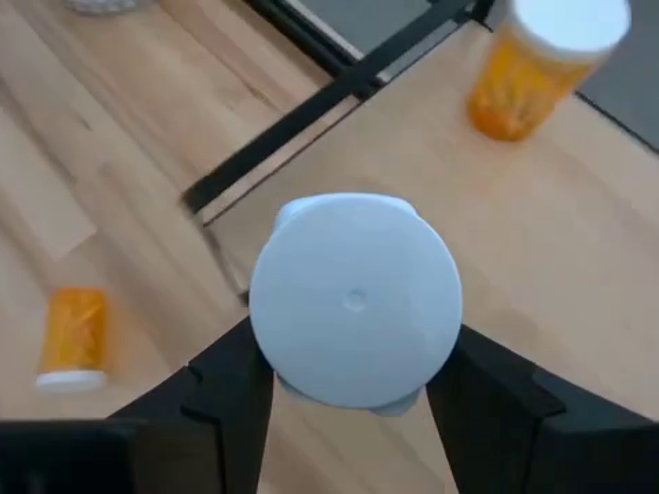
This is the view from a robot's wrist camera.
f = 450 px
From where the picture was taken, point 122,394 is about 32.0 centimeters away.
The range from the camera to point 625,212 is 22.9 centimeters.
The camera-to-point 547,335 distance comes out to 20.2 centimeters.
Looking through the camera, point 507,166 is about 23.6 centimeters away.
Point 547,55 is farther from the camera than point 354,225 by 9.8 centimeters.
